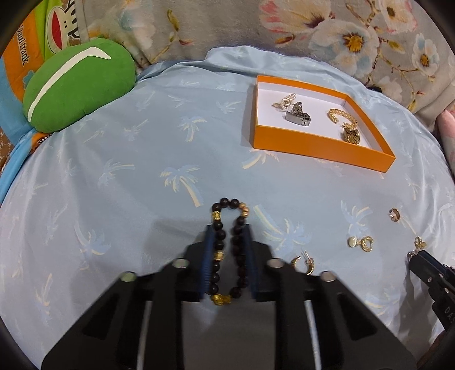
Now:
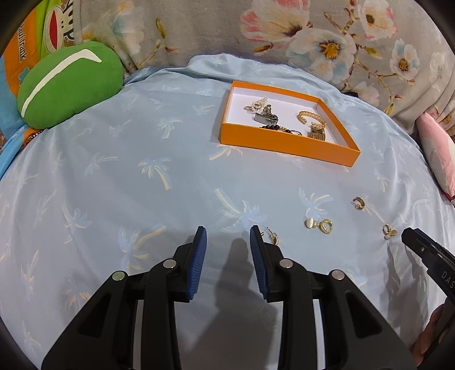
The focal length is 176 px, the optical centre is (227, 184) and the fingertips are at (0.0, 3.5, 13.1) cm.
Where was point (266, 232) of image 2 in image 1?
[303, 257]
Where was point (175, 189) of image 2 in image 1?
[207, 206]
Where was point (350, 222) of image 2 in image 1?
[387, 237]
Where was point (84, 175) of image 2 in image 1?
[98, 186]
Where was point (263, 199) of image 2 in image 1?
[306, 216]
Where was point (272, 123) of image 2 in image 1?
[305, 123]
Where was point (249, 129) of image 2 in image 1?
[284, 132]
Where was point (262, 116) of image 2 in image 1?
[294, 115]
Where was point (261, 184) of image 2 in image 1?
[302, 198]
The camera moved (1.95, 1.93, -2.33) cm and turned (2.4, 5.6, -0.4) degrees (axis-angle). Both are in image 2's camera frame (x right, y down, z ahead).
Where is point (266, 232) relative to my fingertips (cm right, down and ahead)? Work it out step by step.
Same point in image 1: (303, 257)
Lens distortion: too large to triangulate
Depth ≈ 14.4 cm
Right of the camera ≈ 3.3 cm
Down from the camera ≈ 4.1 cm
From the fingertips = (right, down, depth) - fingertips = (3.3, 4.1, 14.4) - (0.0, 3.5, 13.1) = (3.3, 0.6, 1.3) cm
Between the fingers? maybe
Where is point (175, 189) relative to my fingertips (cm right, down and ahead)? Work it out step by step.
Same point in image 1: (207, 206)
Lens distortion: small
Without the rotation = (207, 206) rotated by (-2.4, -5.6, 0.4) degrees = (189, 214)
Parallax in y = 214 - 189 = 25 px
Pixels from centre = 214 - 184 = 30 px
Depth = (focal length · move down - pixels from centre · move ahead) / parallax = (176 · 1.93 - 30 · (-2.33)) / 25 = (339.68 - (-69.9)) / 25 = 409.58 / 25 = 16.4 cm
Right of the camera ≈ -5.0 cm
Down from the camera ≈ 0.5 cm
From the fingertips = (right, down, depth) - fingertips = (-5.0, 0.5, 16.4) - (0.0, 3.5, 13.1) = (-5.0, -3.0, 3.3) cm
Between the fingers? no
